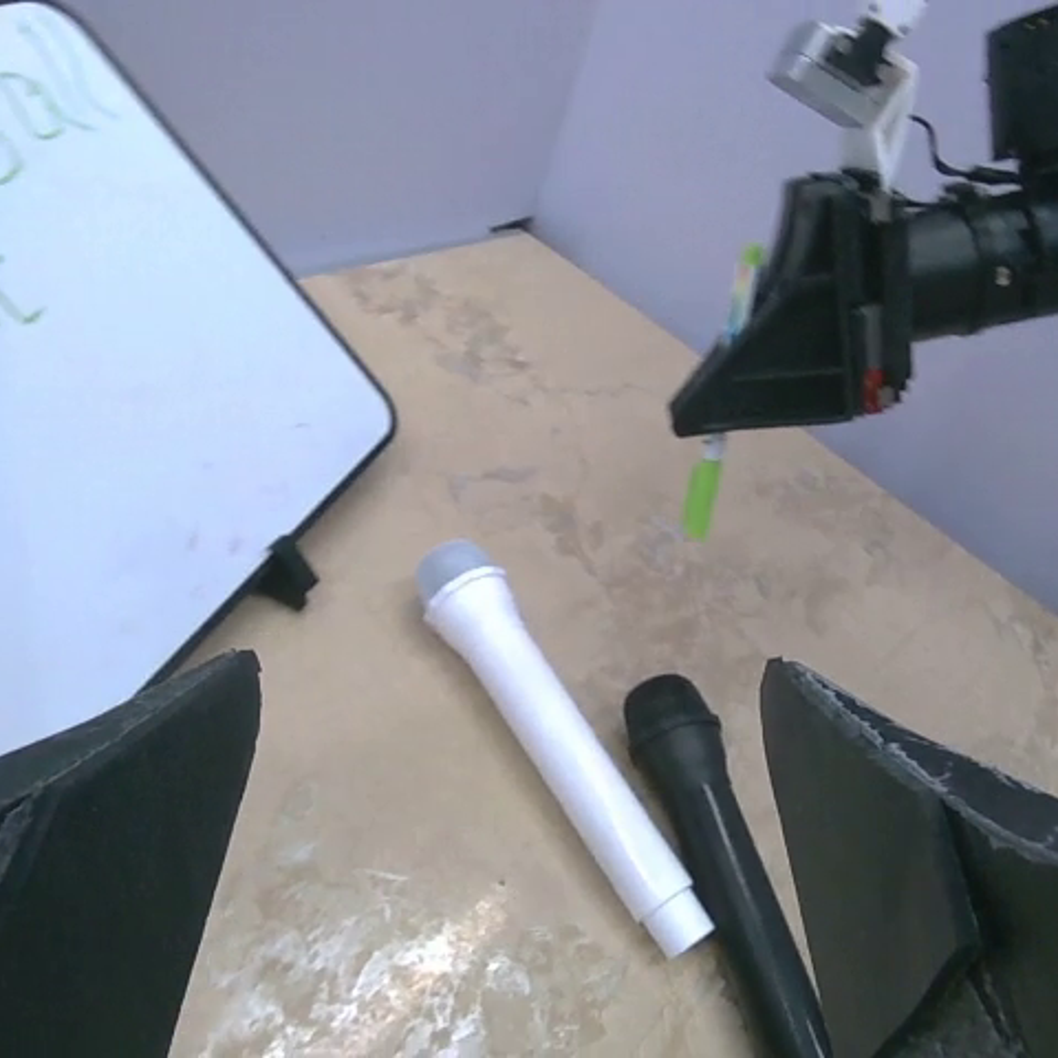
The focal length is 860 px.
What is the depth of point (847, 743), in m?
0.115
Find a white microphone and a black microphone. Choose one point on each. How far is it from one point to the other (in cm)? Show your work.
White microphone: at (466, 596), depth: about 44.3 cm
Black microphone: at (671, 728), depth: about 42.2 cm
Difference across the image: about 12.1 cm
Depth difference = 44.3 - 42.2 = 2.1 cm
Total distance = sqrt(difference across the image^2 + depth difference^2) = sqrt(12.1^2 + 2.1^2) = 12.3 cm
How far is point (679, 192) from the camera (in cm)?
79.5
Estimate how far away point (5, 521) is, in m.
0.351
